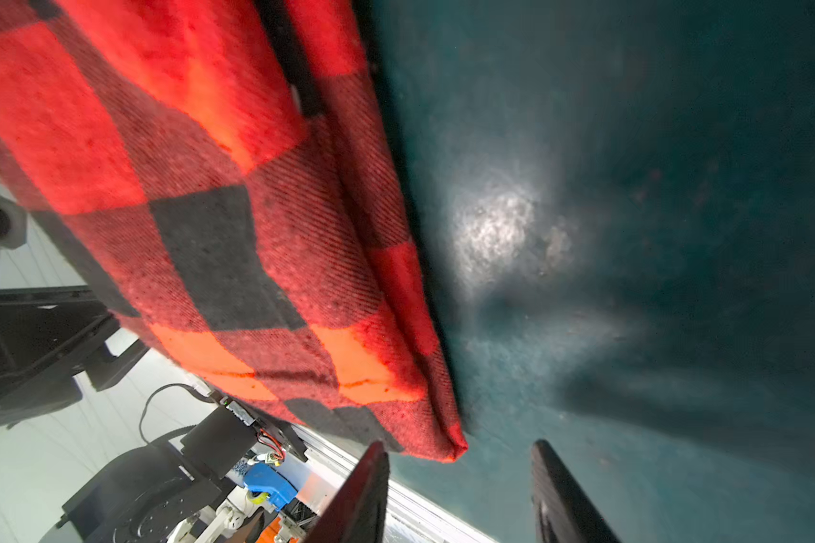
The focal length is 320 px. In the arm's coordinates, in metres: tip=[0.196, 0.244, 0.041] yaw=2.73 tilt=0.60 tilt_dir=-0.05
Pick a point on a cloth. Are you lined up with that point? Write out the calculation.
Cloth: at (187, 139)
Going straight down, the gripper lands at: (490, 382)
Gap right in the image ≈ -0.067 m
Gap up in the image ≈ 0.076 m
Image right, in the arm's axes = (cos(yaw), sin(yaw)) = (cos(2.73), sin(2.73)) = (-0.916, 0.400)
Image up, in the arm's axes = (-sin(yaw), cos(yaw)) = (-0.400, -0.916)
Move = gap right × image right + gap up × image up = -0.067 × (-0.916, 0.400) + 0.076 × (-0.400, -0.916) = (0.031, -0.096) m
New position = tip + move = (0.196, 0.244) + (0.031, -0.096) = (0.227, 0.148) m
Distance to move = √(0.031² + (-0.096)²) = 0.101 m
Lined up (within 0.02 m)? 0.101 ≥ 0.02, so no
